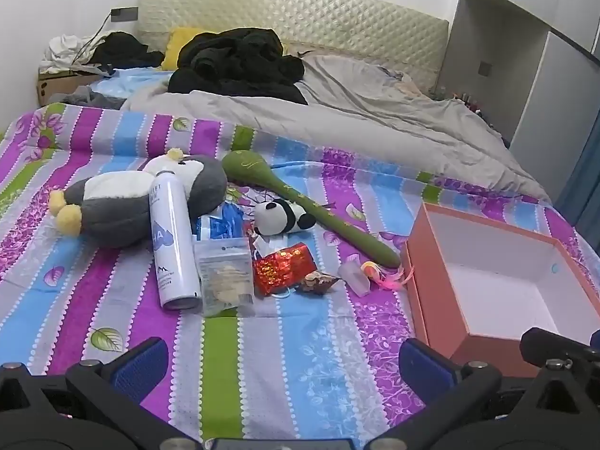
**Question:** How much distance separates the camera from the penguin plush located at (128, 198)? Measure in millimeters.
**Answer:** The penguin plush located at (128, 198) sits about 503 mm away.

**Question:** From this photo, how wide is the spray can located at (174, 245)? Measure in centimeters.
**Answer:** About 5.8 cm across.

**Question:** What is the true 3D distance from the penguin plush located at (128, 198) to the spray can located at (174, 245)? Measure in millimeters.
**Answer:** That's roughly 115 mm.

